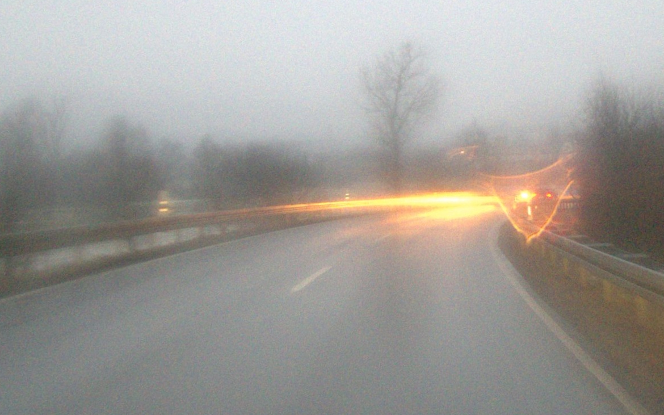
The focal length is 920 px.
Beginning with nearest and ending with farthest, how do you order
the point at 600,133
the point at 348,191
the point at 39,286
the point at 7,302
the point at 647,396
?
the point at 647,396, the point at 7,302, the point at 39,286, the point at 600,133, the point at 348,191

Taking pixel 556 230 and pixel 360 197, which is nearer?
pixel 556 230

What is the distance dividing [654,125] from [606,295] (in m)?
16.7

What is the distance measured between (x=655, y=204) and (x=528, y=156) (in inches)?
195

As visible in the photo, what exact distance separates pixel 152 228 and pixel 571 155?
59.2 feet

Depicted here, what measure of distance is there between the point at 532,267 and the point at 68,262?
8771mm

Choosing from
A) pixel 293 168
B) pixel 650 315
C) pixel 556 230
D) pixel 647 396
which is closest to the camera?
pixel 647 396

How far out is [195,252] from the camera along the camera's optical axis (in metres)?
20.3

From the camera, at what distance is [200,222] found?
75.1 ft

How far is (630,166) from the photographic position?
81.0ft

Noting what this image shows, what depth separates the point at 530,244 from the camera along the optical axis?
66.1 ft

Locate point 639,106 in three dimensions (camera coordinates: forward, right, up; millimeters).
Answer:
(28746, 9887, 3086)

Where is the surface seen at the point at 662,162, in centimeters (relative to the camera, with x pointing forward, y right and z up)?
(2272, 838, 109)

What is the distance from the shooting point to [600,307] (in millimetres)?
11965

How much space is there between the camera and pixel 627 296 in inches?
509

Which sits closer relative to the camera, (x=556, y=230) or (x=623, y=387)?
(x=623, y=387)

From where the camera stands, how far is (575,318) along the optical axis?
37.1ft

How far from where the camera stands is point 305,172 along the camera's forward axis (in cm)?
6263

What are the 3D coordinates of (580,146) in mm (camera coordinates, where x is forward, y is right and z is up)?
(32263, 8906, 2092)

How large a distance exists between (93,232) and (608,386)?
10.8m

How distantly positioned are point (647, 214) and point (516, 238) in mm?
5780

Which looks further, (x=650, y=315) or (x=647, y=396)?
(x=650, y=315)

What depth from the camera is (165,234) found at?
20.6 m
